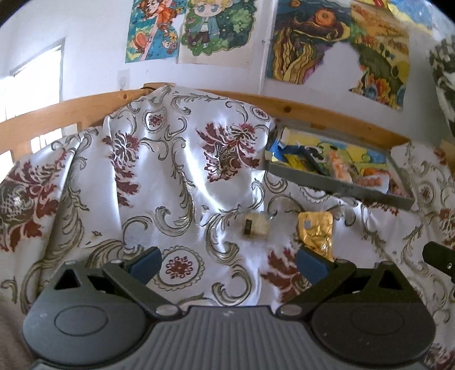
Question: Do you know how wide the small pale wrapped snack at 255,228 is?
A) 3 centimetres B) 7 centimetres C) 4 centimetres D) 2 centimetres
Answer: C

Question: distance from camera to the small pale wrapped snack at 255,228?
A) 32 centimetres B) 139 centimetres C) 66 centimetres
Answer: A

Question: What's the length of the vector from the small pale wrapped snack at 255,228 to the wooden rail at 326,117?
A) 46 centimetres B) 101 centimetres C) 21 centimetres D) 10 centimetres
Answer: A

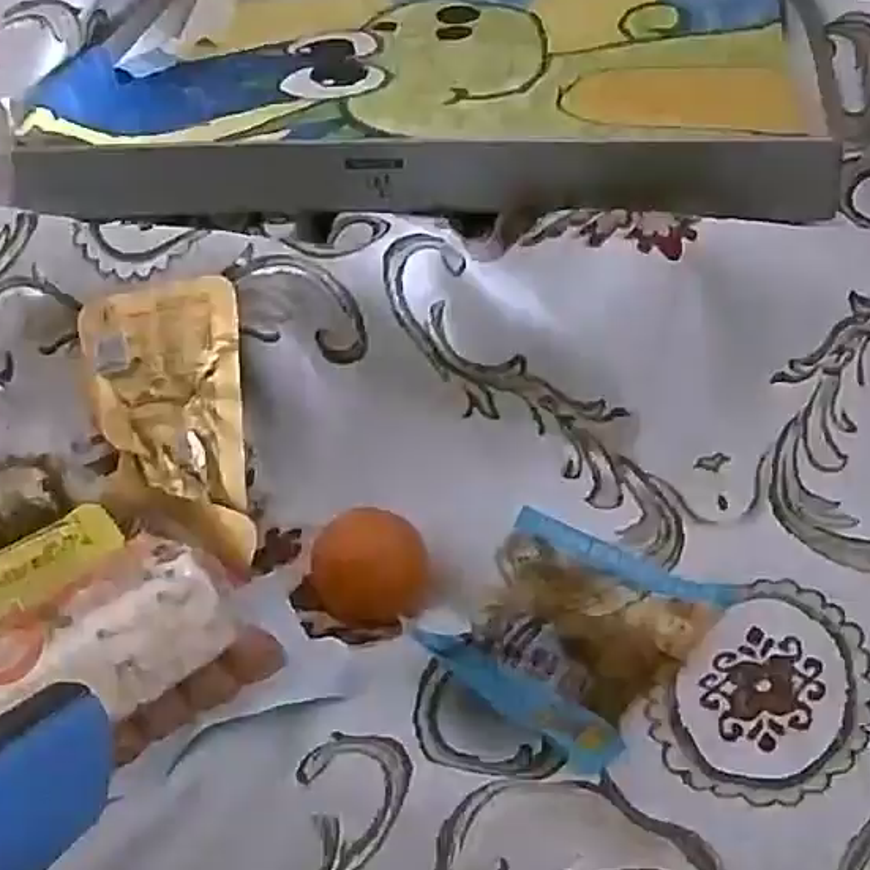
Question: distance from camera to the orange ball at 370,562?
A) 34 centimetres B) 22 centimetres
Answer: A

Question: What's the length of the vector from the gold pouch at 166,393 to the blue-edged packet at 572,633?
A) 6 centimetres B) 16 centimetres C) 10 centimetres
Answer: B

